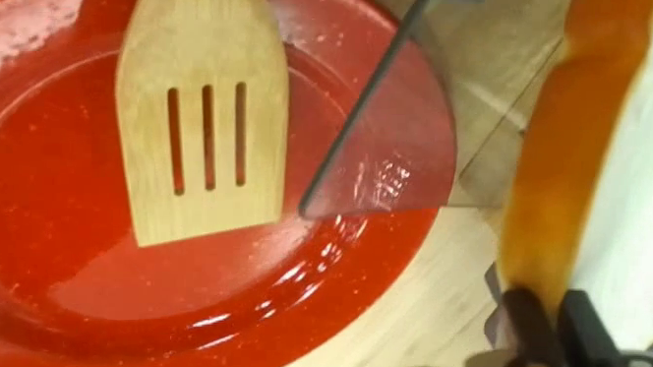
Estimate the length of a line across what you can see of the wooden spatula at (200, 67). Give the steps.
Physical size ≈ 5.4 cm
Edges: (118, 71), (285, 63)
Apparent size = √((285 - 118)² + (71 - 63)²) = 167 px
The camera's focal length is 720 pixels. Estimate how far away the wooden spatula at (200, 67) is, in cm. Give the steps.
Depth = focal length × physical size / apparent size = 720 × 5.4 / 167 = 23.3 cm
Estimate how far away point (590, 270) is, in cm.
17.5
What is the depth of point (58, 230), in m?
0.301
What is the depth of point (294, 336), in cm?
41.2
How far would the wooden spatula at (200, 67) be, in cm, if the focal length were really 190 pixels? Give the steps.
Depth = focal length × physical size / apparent size = 190 × 5.4 / 167 = 6.1 cm
